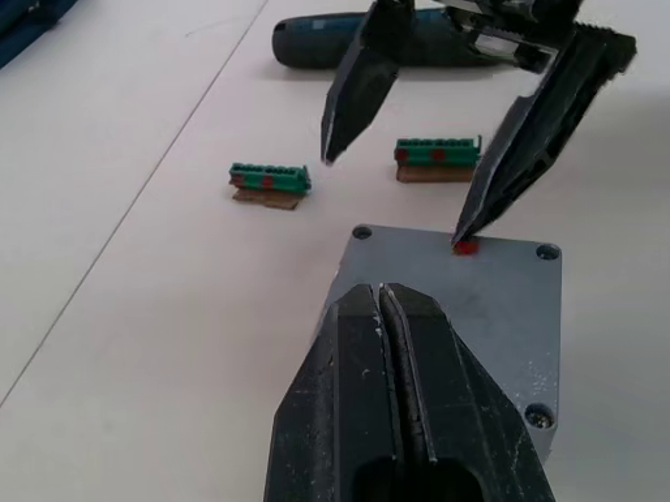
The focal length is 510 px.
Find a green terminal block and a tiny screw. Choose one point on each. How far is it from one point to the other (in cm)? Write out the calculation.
Green terminal block: at (292, 180), depth: about 27.1 cm
Tiny screw: at (548, 252), depth: about 16.7 cm
Gap in the image plane: about 9.9 cm
Depth gap = 27.1 - 16.7 = 10.4 cm
Total distance = sqrt(gap in the image plane^2 + depth gap^2) = sqrt(9.9^2 + 10.4^2) = 14.4 cm
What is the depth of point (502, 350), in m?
0.149
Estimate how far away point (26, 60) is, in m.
0.462
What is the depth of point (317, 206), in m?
0.274
